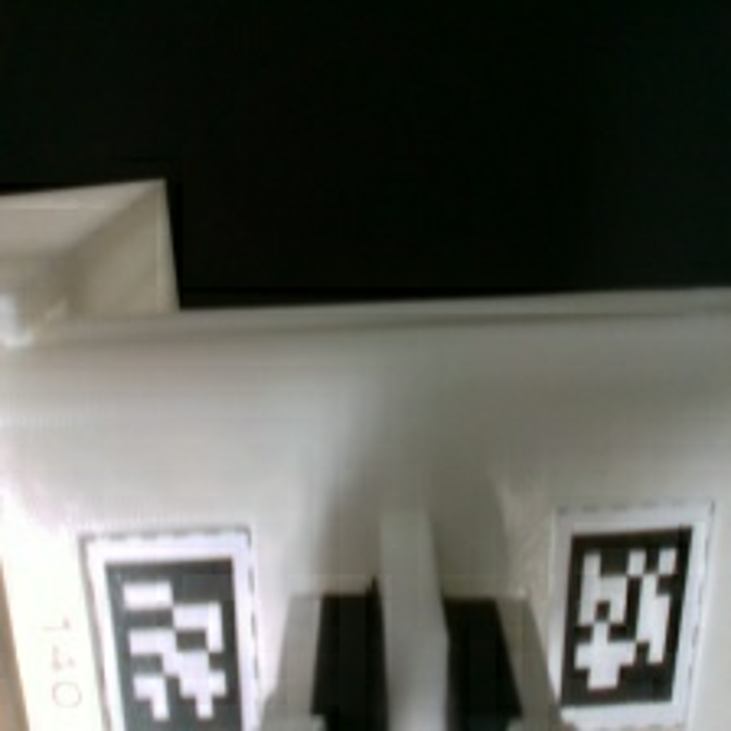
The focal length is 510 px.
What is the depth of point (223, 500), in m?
0.080
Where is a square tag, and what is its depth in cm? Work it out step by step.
Location: (177, 621)
Edges: (98, 635), (252, 630)
Apparent span = √((252 − 98)² + (635 − 630)²) = 154 px
Real span ≈ 2.5 cm
Depth = focal length × real span / apparent span = 510 × 2.5 / 154 = 8.3 cm
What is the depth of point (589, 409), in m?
0.079
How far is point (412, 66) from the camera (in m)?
0.124
